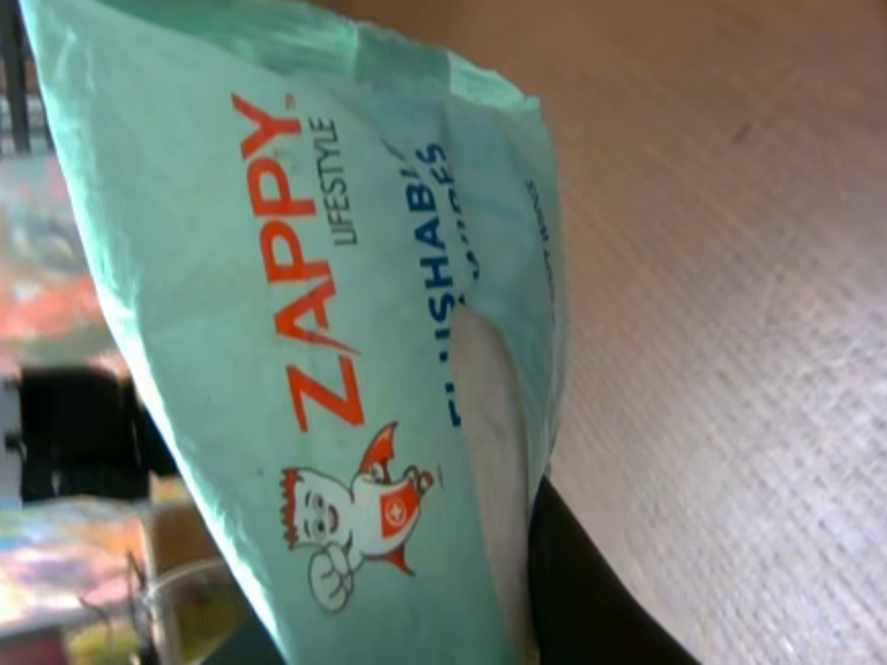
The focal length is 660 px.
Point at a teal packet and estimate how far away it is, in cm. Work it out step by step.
Location: (306, 164)
Edge pixels: (112, 334), (559, 224)
Size in the image = sqrt((559 - 112)^2 + (334 - 224)^2) = 460 px
True size ≈ 5.3 cm
Depth = focal length * true size / size in the image = 660 * 5.3 / 460 = 7.6 cm
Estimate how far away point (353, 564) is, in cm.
6.5
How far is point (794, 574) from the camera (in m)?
0.141
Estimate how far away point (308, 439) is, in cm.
6.6
